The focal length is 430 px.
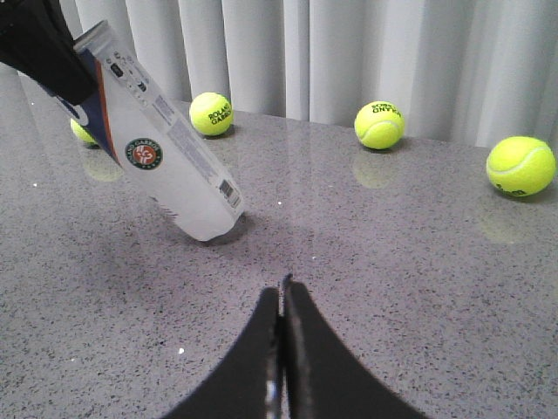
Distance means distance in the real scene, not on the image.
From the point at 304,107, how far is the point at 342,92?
7.4 centimetres

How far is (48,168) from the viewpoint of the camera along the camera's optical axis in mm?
620

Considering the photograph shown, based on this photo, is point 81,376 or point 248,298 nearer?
point 81,376

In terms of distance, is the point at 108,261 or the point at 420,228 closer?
the point at 108,261

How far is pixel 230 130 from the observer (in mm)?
731

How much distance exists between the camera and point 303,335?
0.09 meters

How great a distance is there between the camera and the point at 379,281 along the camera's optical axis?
0.38 m

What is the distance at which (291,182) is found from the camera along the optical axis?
21.84 inches

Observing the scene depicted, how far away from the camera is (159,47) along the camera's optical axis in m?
0.85

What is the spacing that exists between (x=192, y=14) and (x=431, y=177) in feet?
1.63

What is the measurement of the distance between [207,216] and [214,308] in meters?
0.10

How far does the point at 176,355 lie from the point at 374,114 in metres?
0.42

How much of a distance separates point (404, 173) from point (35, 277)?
43.9 cm

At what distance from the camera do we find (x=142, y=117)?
0.35m

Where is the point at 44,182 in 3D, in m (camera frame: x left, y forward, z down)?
(0.312, 0.584, -0.023)

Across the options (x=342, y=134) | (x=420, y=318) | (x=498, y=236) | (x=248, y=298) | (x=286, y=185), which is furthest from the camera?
(x=342, y=134)

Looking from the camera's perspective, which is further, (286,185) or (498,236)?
(286,185)

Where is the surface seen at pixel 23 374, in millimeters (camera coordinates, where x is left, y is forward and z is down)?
(182, 311, 125)

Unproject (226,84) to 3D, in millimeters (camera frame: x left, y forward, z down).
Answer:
(94, 805, -215)

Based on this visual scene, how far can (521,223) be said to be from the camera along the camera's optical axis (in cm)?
45.4

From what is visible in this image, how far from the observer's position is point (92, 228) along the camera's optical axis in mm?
481

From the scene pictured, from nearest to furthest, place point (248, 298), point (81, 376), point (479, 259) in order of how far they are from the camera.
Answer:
1. point (81, 376)
2. point (248, 298)
3. point (479, 259)

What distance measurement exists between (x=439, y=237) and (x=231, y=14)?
0.50m
